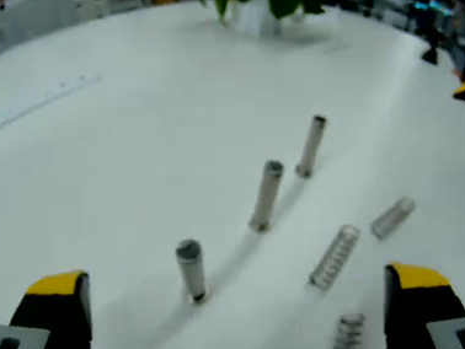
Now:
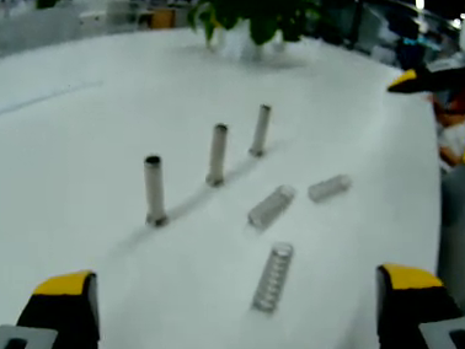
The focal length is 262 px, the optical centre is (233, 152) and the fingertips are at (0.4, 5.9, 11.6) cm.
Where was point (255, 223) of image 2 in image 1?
[317, 282]
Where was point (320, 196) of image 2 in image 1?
[384, 231]
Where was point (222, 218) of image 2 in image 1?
[274, 274]
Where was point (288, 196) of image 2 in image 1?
[352, 238]
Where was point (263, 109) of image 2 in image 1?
[316, 122]
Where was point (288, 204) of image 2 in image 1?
[352, 248]
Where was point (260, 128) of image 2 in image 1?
[310, 145]
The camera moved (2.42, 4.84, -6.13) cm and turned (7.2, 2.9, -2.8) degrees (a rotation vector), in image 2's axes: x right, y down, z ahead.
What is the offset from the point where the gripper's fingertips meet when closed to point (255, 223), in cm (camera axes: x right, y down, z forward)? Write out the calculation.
Same point in image 1: (317, 282)
Lens distortion: too large to triangulate
Depth ~ 20.1 cm
Right of the camera ~ 1.8 cm
Down from the camera ~ 5.6 cm
From the fingertips = (right, down, depth) - fingertips = (1.8, 5.6, 20.1) - (0.4, 5.9, 11.6) = (1.4, -0.3, 8.5) cm
Is that point where the fingertips would close? no
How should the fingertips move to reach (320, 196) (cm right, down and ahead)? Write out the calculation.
Same point in image 1: (384, 231)
Lens distortion: too large to triangulate
Depth ~ 23.6 cm
Right of the camera ~ 8.3 cm
Down from the camera ~ 4.1 cm
From the fingertips = (right, down, depth) - fingertips = (8.3, 4.1, 23.6) - (0.4, 5.9, 11.6) = (7.9, -1.8, 12.0) cm
Is that point where the fingertips would close? no
